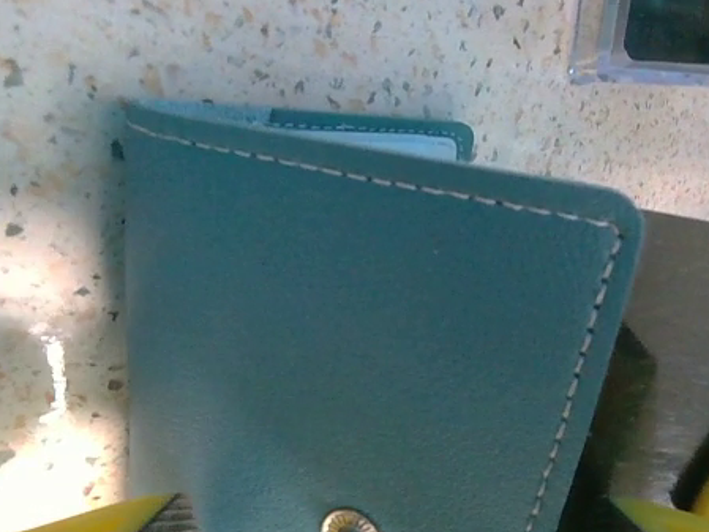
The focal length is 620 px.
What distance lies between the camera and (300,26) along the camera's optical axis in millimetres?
114

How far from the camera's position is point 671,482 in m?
0.086

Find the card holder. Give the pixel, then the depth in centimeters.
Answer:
[352, 367], 7.6 centimeters

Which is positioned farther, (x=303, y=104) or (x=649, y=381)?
(x=303, y=104)

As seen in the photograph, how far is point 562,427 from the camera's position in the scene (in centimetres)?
6.8

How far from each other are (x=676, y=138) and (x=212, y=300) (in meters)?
0.241

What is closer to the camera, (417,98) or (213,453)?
(213,453)

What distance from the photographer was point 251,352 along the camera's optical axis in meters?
0.082

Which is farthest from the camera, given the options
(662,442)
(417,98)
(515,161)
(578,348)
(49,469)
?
(515,161)

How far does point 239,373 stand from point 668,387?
60 millimetres

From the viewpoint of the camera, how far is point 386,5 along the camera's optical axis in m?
0.126

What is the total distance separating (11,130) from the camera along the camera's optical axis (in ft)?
0.284

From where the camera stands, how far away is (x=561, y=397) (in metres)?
0.067

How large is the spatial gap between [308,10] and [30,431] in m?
0.087

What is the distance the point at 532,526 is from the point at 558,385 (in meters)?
0.019

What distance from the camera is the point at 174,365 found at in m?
0.090

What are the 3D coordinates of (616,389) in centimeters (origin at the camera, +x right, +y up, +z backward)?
(3.6, -1.7, -8.3)

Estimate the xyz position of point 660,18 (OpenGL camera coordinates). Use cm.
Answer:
(8.5, 6.9, -17.0)
